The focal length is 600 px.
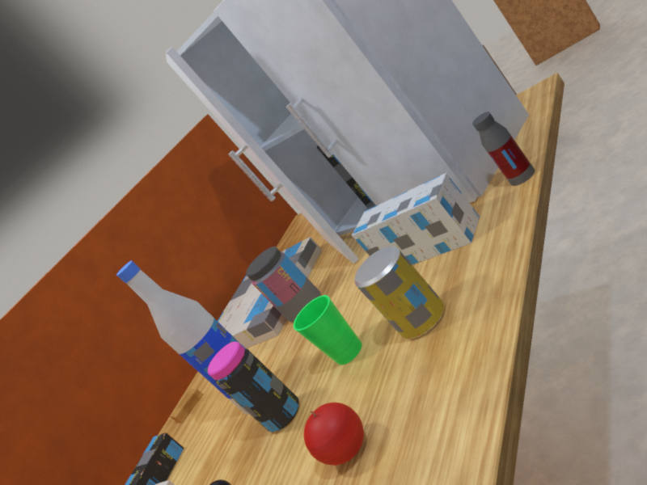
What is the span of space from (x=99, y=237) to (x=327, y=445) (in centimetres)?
73.5

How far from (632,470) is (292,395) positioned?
1.003 m

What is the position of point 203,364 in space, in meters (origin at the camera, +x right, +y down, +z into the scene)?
(-0.183, 0.185, 0.917)

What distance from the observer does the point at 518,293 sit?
728 mm

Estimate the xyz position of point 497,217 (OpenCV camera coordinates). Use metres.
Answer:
(0.261, -0.038, 0.901)

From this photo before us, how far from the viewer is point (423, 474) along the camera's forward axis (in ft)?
2.007

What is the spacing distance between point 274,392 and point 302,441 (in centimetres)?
8.0

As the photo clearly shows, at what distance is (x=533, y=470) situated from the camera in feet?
5.262

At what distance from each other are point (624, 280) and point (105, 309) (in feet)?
5.120

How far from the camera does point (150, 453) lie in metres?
0.992

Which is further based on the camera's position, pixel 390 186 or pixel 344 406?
pixel 390 186

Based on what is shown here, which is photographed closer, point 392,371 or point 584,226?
point 392,371

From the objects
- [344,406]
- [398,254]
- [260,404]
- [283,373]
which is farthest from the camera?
[283,373]

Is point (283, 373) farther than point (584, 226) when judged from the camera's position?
No

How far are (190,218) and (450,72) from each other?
68.5 centimetres

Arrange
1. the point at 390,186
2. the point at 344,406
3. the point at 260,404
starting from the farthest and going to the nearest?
the point at 390,186
the point at 260,404
the point at 344,406

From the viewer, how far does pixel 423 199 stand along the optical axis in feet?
2.920

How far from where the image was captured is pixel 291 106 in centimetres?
100.8

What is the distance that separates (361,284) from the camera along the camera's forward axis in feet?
2.545

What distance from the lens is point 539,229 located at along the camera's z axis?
0.825 m

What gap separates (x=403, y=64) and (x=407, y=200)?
210 mm

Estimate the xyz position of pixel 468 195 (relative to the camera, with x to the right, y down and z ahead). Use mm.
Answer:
(237, -77, 981)

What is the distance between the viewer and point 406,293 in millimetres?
770
